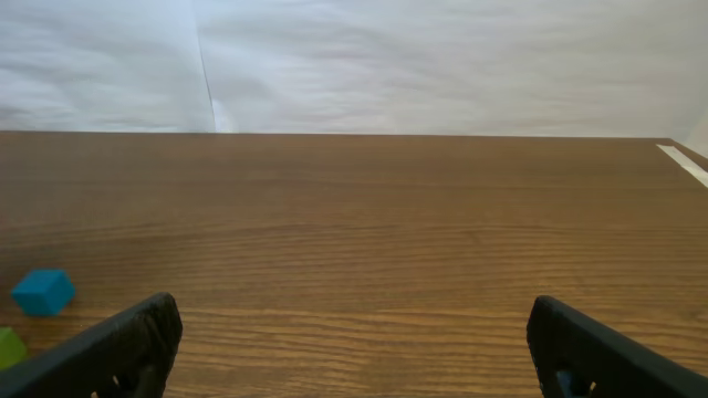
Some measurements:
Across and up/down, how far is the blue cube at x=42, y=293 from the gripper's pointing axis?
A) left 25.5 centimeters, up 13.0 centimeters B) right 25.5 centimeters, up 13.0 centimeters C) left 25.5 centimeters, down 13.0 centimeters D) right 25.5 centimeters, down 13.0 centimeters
C)
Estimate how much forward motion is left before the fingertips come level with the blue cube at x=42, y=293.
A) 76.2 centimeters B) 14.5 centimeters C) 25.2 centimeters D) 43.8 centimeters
B)
